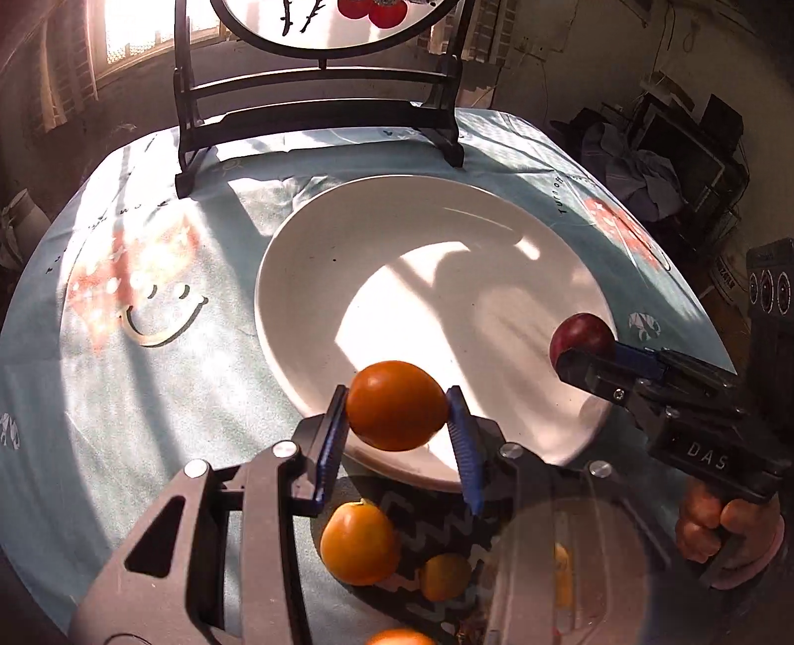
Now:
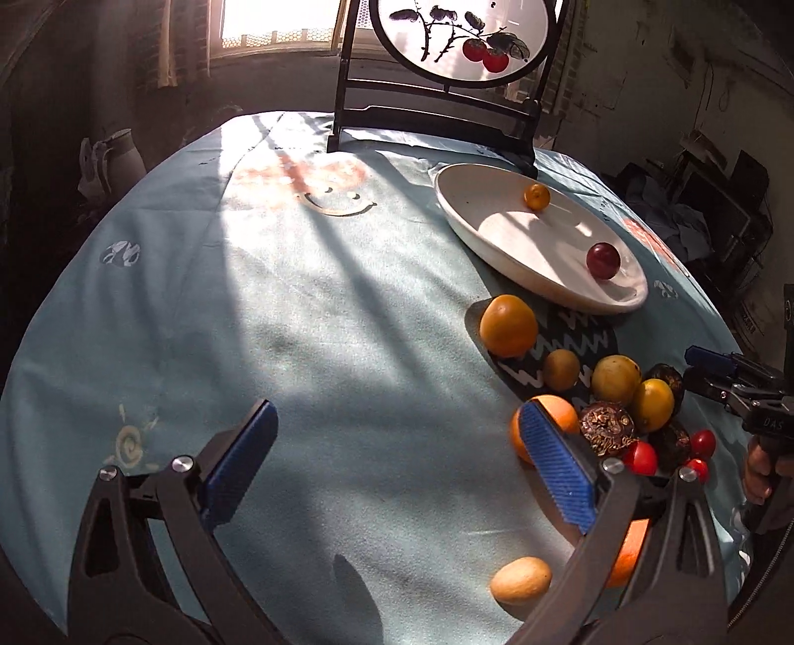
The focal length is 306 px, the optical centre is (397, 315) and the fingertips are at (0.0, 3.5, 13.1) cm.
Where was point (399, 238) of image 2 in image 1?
[225, 375]
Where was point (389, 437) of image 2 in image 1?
out of view
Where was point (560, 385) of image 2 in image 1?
[436, 598]
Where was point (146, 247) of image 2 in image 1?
[21, 425]
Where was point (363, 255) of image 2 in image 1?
[181, 423]
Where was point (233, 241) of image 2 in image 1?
[70, 417]
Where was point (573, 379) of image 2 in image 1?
[452, 594]
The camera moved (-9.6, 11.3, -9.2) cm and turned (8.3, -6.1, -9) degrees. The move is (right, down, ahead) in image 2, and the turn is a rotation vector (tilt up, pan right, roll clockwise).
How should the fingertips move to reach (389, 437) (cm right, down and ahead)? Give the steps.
In image 1: out of view, so can't triangulate
Depth ≈ 14.5 cm
Right of the camera ≈ -0.4 cm
Down from the camera ≈ 6.1 cm
From the fingertips = (right, down, depth) − fingertips = (-0.4, 6.1, 14.5) − (0.0, 3.5, 13.1) = (-0.4, 2.6, 1.4) cm
Is that point where the fingertips would close? no
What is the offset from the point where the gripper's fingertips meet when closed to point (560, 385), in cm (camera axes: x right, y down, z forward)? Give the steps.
In image 1: (436, 598)
Lens distortion: too large to triangulate
Depth ≈ 16.9 cm
Right of the camera ≈ 10.2 cm
Down from the camera ≈ 4.4 cm
From the fingertips = (right, down, depth) − fingertips = (10.2, 4.4, 16.9) − (0.0, 3.5, 13.1) = (10.2, 0.9, 3.8) cm
Is that point where the fingertips would close? no
